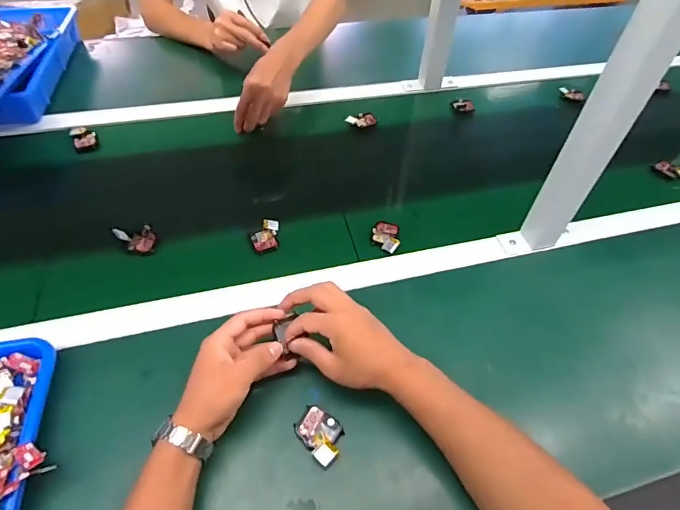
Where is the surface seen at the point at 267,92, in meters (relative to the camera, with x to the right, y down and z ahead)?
(-0.120, -0.272, 0.717)

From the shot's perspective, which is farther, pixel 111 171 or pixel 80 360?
pixel 111 171

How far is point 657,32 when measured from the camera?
37.9 centimetres

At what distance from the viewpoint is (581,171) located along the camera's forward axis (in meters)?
0.514

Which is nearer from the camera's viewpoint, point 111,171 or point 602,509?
point 602,509

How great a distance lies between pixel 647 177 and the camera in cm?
74.0

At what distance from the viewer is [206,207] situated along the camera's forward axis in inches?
32.70

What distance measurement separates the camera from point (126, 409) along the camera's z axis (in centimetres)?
52.4

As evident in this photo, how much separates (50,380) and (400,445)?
1.208 feet

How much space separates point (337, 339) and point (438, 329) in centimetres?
17.0

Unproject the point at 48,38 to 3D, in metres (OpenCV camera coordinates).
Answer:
(-0.520, -0.390, 0.785)

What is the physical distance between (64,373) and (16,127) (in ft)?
1.516

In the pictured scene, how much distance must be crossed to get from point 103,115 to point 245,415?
59.2cm

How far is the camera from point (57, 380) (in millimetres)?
480

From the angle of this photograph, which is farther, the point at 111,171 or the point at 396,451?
the point at 111,171

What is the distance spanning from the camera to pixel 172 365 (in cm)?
56.5

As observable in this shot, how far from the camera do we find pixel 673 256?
638 millimetres

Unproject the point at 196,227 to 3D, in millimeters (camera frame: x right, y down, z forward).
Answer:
(-266, -54, 828)

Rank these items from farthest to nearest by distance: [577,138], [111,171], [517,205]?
[111,171] > [517,205] > [577,138]

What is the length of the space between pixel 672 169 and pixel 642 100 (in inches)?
14.80

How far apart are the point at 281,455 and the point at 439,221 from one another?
467 millimetres

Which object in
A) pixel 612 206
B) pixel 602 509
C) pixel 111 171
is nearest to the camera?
pixel 602 509

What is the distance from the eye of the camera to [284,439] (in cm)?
46.6
